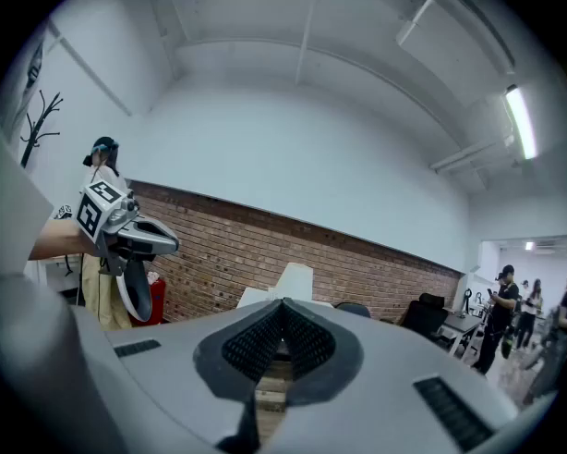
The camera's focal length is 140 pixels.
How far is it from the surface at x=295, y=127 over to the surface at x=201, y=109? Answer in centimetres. roughly 100.6 cm
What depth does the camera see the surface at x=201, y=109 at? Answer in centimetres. roughly 108.3 cm
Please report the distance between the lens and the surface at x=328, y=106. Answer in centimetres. roughly 122.6 cm
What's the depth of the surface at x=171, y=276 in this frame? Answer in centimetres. roughly 109.6 cm
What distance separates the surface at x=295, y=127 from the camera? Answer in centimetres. roughly 116.5 cm
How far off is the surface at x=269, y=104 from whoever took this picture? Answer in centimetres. roughly 114.2 cm
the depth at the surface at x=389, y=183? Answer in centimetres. roughly 125.3 cm
